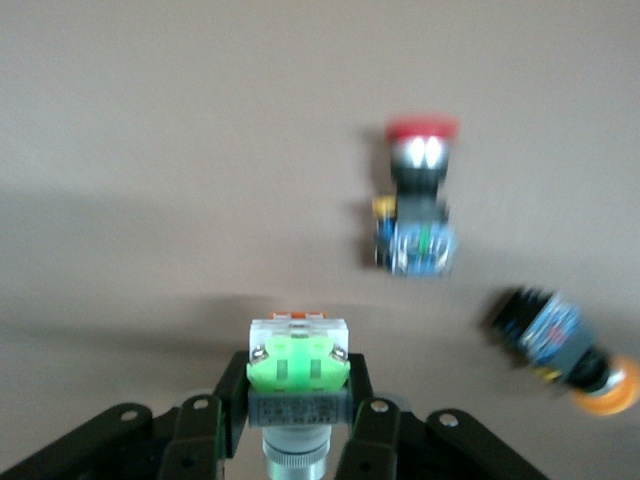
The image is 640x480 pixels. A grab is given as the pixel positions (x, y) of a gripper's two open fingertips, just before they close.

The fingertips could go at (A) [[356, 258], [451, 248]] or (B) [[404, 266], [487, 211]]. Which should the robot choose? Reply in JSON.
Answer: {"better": "A", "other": "finger_hits_object"}

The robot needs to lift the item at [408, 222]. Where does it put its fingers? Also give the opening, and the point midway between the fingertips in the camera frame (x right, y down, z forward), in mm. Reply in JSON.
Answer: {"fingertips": [[408, 117], [414, 280]], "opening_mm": 90, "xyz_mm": [49, -24, 214]}

